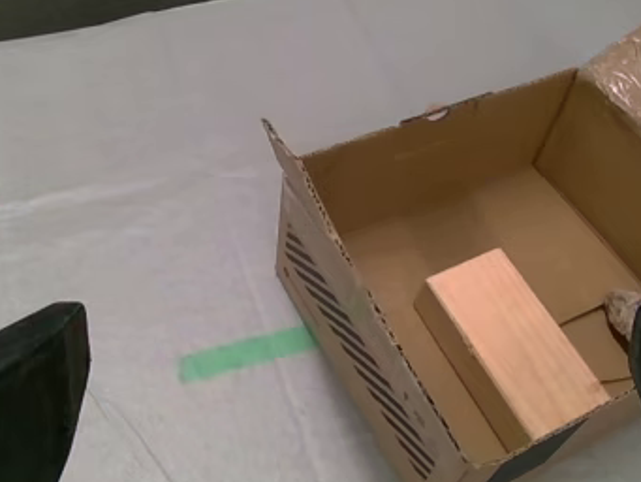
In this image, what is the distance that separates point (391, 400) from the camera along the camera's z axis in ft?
1.303

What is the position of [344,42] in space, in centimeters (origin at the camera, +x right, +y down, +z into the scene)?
(2.2, -18.2, 67.1)

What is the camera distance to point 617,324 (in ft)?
1.628

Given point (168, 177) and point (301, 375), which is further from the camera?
point (168, 177)

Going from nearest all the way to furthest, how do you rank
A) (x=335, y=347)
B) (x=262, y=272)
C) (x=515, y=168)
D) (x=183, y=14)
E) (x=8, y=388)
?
(x=8, y=388) < (x=335, y=347) < (x=262, y=272) < (x=515, y=168) < (x=183, y=14)

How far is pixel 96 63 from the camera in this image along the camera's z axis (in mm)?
622

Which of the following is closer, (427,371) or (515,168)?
(427,371)

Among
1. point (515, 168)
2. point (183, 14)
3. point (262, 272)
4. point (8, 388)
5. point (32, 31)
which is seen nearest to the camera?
point (8, 388)

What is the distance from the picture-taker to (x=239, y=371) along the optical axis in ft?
1.541

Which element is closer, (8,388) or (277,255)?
(8,388)

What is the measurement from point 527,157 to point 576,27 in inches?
8.85

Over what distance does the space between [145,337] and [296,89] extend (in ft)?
0.859

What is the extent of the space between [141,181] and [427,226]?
21.5 cm

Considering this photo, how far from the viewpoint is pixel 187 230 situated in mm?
530

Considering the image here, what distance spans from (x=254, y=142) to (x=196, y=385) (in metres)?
0.212

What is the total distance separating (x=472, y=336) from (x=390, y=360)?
9.4 centimetres

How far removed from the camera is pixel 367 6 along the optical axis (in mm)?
705

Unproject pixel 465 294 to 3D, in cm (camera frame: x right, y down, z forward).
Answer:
(8.9, 3.3, 46.3)

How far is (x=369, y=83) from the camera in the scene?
643mm

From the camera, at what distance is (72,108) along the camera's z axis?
0.589m

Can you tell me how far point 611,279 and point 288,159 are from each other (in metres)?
0.290

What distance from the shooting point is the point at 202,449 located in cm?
43.8

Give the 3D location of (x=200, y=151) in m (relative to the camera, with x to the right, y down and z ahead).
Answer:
(-0.094, -0.070, 0.576)
